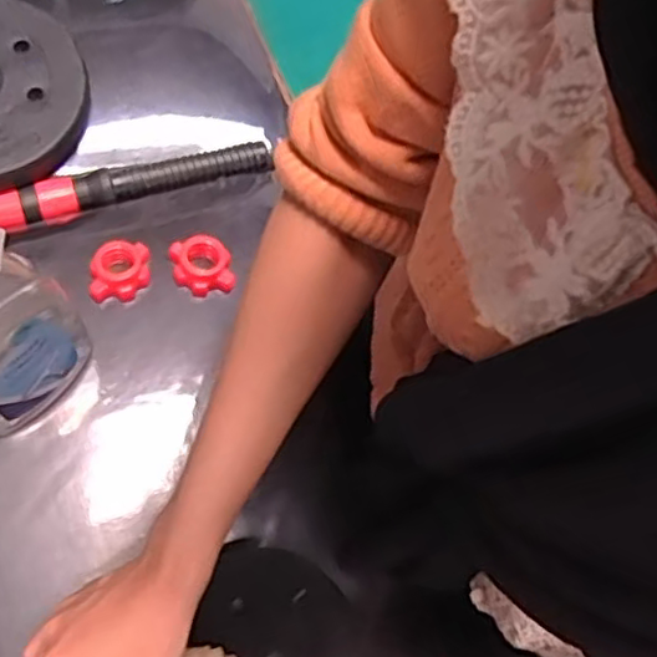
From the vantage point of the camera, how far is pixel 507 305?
0.215m

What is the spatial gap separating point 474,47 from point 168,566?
10.80 inches

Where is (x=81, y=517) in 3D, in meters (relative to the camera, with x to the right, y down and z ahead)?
(-0.161, 0.124, 0.482)

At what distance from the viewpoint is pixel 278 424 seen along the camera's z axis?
1.218ft

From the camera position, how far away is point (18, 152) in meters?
0.563

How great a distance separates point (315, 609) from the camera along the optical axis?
1.312 ft

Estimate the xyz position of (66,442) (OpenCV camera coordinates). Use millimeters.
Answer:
(-175, 77, 493)

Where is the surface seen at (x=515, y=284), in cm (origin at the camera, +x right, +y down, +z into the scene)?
(4.7, -1.1, 21.3)

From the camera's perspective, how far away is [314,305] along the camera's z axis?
1.176ft

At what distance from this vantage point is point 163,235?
586 millimetres

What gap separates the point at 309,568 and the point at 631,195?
0.976 ft

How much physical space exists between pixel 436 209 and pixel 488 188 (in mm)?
56

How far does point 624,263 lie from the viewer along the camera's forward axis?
0.189 meters

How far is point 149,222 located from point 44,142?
103 mm

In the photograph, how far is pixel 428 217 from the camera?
10.42 inches

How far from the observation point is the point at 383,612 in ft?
1.648

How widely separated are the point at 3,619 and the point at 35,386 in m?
0.148

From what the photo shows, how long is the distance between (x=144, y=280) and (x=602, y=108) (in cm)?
40.0
